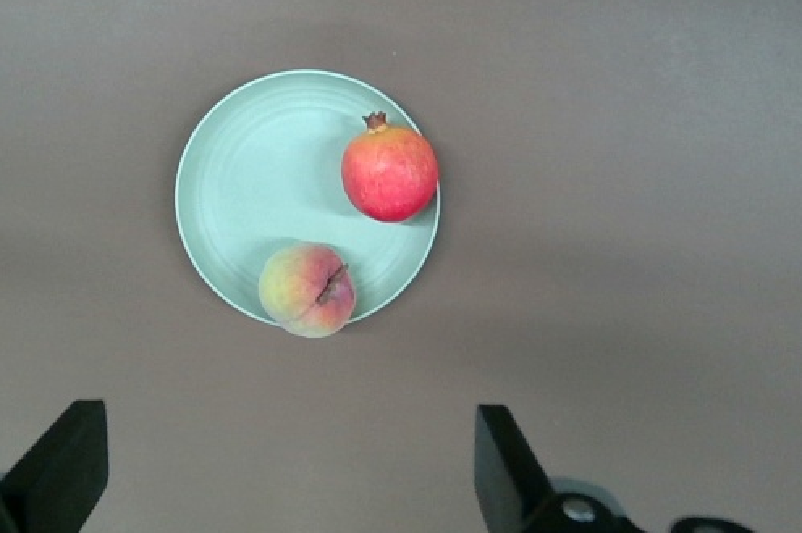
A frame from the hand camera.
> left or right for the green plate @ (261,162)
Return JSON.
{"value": "left"}
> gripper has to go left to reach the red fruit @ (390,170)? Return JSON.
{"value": false}
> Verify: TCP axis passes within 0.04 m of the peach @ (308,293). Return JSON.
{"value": false}
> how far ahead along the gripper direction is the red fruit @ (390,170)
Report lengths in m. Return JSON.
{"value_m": 0.317}
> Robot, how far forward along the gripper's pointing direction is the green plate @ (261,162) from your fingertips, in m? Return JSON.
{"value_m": 0.393}
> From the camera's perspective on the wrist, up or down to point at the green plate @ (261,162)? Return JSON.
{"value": "up"}
